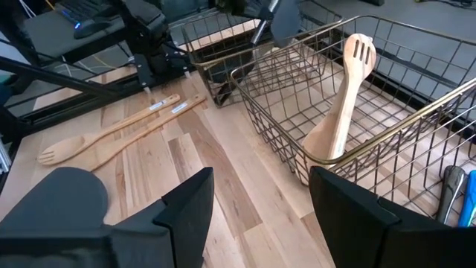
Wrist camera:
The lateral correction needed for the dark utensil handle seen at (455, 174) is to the right.
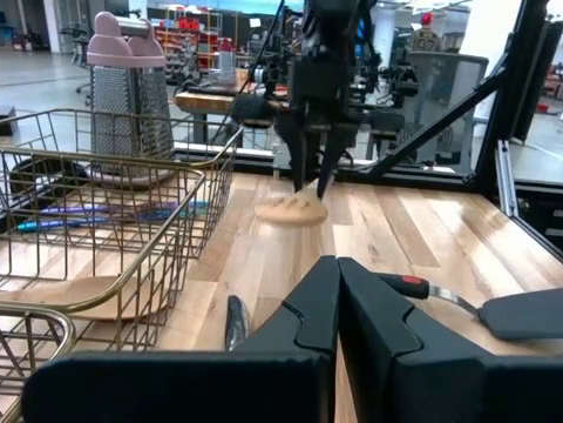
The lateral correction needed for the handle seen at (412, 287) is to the right.
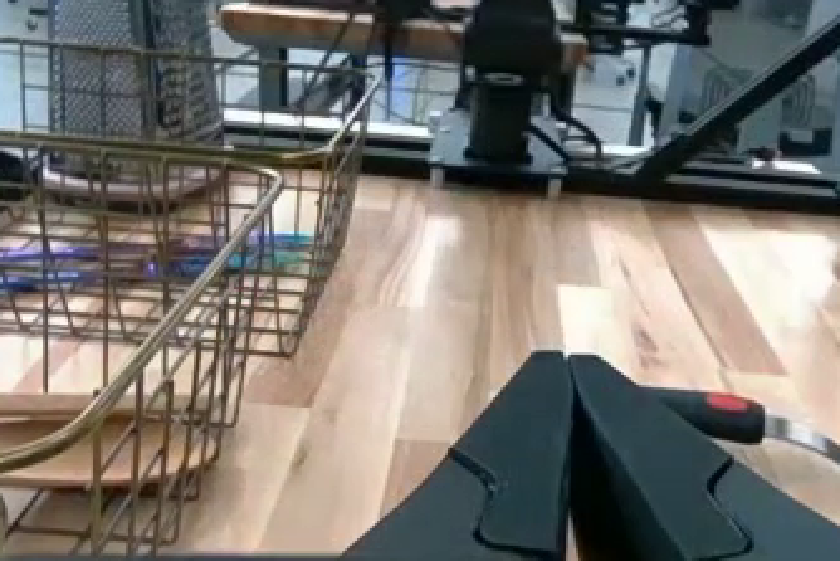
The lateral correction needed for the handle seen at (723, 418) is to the right.
